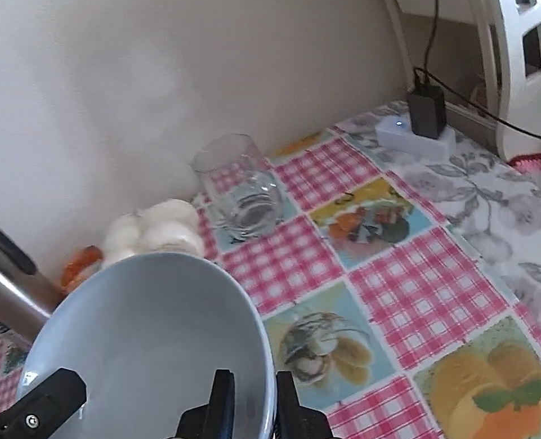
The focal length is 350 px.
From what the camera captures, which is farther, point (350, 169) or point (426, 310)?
point (350, 169)

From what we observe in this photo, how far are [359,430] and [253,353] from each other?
0.186 metres

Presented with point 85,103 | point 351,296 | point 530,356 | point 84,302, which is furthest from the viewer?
point 85,103

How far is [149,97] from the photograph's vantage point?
1.678 feet

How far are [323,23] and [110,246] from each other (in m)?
0.496

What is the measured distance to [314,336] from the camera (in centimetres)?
31.4

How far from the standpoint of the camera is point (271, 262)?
402 mm

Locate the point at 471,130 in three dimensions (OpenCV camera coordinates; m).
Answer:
(0.311, -0.154, 0.465)

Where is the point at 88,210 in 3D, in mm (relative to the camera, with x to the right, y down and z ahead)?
(-327, -29, 567)

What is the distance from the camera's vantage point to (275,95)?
576 millimetres

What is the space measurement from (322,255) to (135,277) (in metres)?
0.270

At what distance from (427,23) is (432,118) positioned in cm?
28.2

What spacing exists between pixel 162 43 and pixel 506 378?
59.7cm

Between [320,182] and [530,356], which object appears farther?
[320,182]

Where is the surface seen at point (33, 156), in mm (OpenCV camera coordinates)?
(-392, -128, 482)

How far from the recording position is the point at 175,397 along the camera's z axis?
0.123 metres

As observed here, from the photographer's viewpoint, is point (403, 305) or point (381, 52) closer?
point (403, 305)

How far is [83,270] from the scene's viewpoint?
486 mm

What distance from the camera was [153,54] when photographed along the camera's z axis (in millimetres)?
477

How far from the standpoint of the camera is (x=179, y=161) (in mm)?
585

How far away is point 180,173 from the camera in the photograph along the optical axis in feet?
1.960

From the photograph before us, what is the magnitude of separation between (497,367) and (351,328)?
0.144 m

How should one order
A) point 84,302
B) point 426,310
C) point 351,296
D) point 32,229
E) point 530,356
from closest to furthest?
1. point 84,302
2. point 530,356
3. point 426,310
4. point 351,296
5. point 32,229
